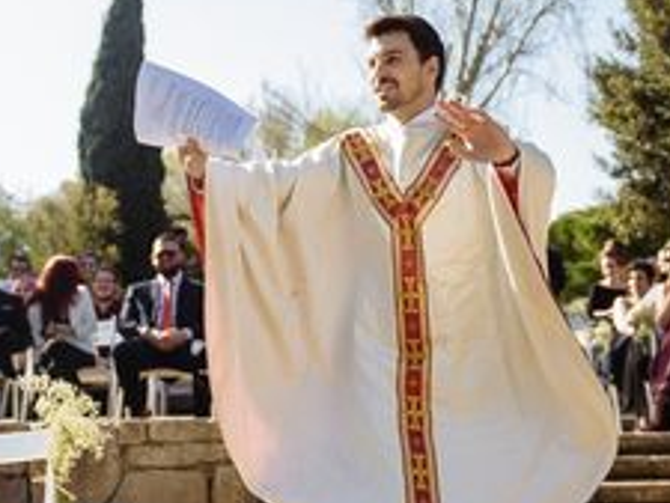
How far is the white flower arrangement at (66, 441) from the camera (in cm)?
578.5
